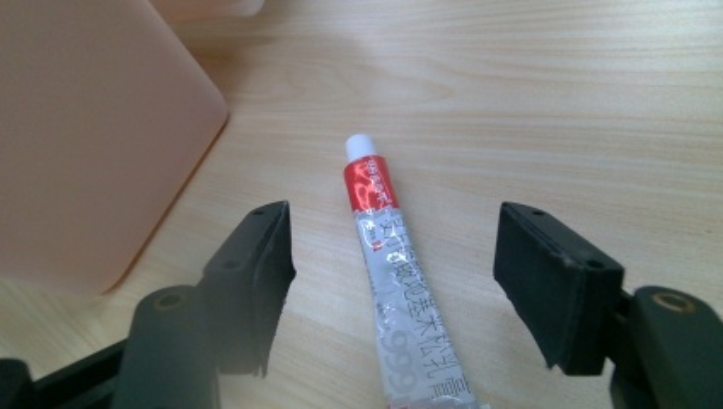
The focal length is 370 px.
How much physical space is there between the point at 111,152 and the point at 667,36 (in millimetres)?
268

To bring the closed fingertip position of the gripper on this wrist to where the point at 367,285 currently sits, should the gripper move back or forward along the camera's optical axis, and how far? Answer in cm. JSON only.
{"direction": "forward", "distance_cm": 4.4}

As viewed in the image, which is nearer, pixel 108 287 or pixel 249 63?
pixel 108 287

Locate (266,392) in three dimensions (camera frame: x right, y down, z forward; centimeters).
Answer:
(-3.7, 7.5, 14.6)

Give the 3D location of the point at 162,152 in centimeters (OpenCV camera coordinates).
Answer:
(-11.0, -2.9, 20.6)

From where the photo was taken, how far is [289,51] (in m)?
0.263

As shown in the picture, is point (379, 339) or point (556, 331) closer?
point (556, 331)

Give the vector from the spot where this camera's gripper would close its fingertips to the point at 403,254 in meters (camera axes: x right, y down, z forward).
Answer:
(0.007, 0.013, 0.028)

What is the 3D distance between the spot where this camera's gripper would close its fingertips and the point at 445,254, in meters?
0.049

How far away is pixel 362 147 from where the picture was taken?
0.173m

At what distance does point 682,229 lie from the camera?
128 millimetres

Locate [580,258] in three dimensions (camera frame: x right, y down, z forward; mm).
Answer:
(41, 10, 69)

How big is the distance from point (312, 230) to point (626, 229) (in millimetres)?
128

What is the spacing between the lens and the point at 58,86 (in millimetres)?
156

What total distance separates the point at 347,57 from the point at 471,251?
15.4 cm

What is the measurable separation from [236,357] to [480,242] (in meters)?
0.107

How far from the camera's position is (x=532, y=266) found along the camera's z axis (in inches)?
3.23

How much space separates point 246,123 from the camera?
0.238 meters

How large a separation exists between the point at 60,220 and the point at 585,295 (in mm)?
208

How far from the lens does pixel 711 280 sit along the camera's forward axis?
0.118 meters

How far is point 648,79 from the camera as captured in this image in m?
0.160

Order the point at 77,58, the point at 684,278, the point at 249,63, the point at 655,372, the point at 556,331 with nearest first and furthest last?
the point at 655,372 → the point at 556,331 → the point at 684,278 → the point at 77,58 → the point at 249,63

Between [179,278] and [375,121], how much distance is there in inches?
5.20

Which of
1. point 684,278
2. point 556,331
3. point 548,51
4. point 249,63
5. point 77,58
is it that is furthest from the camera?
point 249,63

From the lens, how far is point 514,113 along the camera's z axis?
175mm

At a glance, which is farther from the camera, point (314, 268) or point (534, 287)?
point (314, 268)

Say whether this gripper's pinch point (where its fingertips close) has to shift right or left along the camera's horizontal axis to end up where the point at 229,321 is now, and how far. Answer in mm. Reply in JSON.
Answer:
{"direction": "left", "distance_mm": 33}
